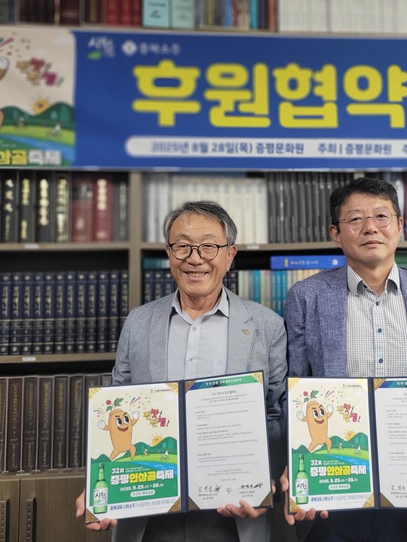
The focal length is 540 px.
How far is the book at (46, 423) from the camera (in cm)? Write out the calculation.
Edge pixels: (46, 376), (44, 470)
Real span ≈ 34.3 cm
Span in pixels = √((46 − 44)² + (470 − 376)²) = 94 px
Depth = focal length × real span ÷ span in pixels = 540 × 34.3 ÷ 94 = 197.0 cm
